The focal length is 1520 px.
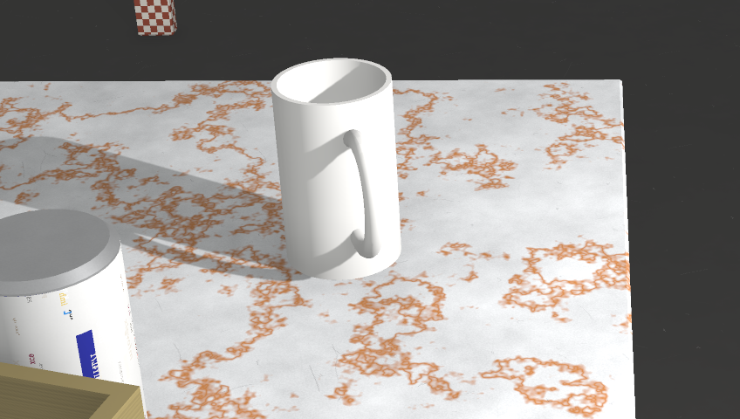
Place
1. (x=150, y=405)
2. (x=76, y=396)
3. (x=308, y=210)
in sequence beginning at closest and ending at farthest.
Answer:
(x=76, y=396) < (x=150, y=405) < (x=308, y=210)

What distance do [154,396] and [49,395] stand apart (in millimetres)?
121

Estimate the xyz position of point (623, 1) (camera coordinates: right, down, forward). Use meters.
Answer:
(0.498, -0.409, 2.979)

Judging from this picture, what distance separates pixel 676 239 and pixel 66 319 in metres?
1.58

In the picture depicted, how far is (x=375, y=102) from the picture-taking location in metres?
0.81

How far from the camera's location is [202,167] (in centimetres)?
98.4

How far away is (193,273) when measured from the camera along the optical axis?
0.86 m

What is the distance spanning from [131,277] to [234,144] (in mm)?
177

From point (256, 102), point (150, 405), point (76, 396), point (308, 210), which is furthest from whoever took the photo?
point (256, 102)

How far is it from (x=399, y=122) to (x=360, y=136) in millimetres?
239

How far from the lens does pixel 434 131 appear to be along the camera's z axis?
1.01 metres

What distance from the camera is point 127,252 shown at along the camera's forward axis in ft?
2.91

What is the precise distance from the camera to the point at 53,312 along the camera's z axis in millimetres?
645

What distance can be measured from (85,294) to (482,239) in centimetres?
29.3

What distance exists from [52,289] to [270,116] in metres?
0.42

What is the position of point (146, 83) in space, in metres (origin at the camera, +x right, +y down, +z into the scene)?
(-0.165, -0.093, 1.116)

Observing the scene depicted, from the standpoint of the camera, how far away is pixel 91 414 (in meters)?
0.63

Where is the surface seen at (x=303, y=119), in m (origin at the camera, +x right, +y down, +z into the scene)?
(-0.035, -0.048, 0.803)

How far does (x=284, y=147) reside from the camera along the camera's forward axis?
0.82 m

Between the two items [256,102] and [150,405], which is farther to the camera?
[256,102]

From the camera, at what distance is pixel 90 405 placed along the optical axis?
0.63 meters

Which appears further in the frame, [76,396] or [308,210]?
[308,210]

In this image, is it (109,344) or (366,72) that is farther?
(366,72)
